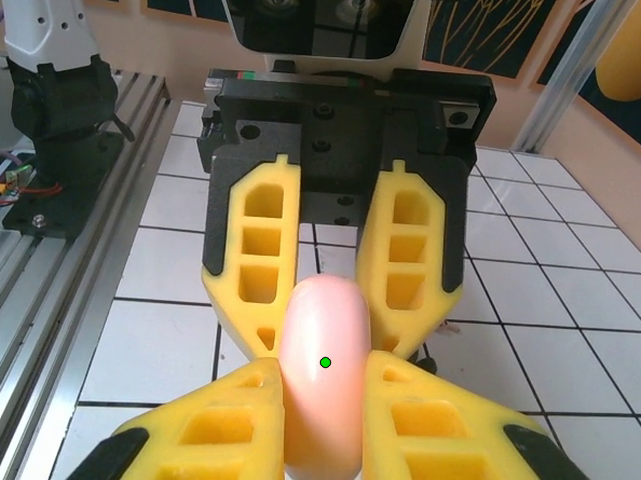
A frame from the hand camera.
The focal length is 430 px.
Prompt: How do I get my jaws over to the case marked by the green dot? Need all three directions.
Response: right 1 mm; up 11 mm; back 6 mm

